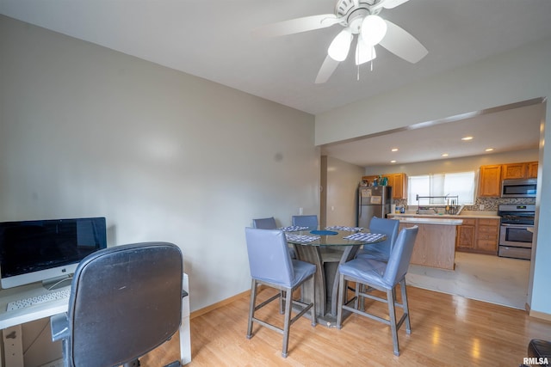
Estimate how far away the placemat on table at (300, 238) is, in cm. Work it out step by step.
Edges: (285, 235), (318, 239)
Real size: about 32.7 cm
Size in the image = sqrt((318 - 285)^2 + (239 - 235)^2) = 33 px
Focal length: about 210 px
Distance from the camera = focal length * real size / size in the image = 210 * 32.7 / 33 = 208.1 cm
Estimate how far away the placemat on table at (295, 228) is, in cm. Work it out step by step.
Edges: (280, 229), (308, 227)
Real size: about 35.4 cm
Size in the image = sqrt((308 - 280)^2 + (229 - 227)^2) = 28 px
Distance from the camera = focal length * real size / size in the image = 210 * 35.4 / 28 = 265.5 cm
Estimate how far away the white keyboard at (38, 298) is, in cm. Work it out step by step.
Edges: (6, 307), (70, 292)
Real size: about 38.5 cm
Size in the image = sqrt((70 - 6)^2 + (307 - 292)^2) = 66 px
Distance from the camera = focal length * real size / size in the image = 210 * 38.5 / 66 = 122.5 cm
